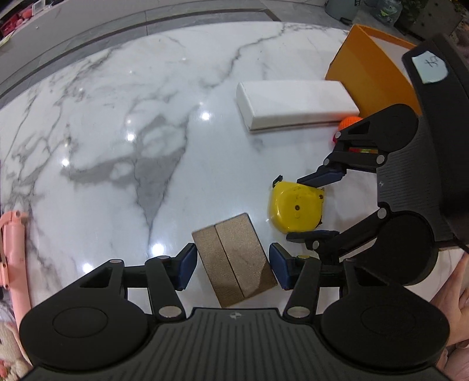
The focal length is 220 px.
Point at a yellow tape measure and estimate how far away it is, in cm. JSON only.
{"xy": [293, 207], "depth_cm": 19.7}
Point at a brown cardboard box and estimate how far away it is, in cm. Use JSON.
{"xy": [235, 258], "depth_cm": 13.2}
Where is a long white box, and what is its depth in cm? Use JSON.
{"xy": [293, 103], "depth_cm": 22.5}
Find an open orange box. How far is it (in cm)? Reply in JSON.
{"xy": [369, 67], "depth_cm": 20.4}
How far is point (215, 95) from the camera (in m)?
0.247
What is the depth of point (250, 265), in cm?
13.1
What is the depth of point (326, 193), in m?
0.224
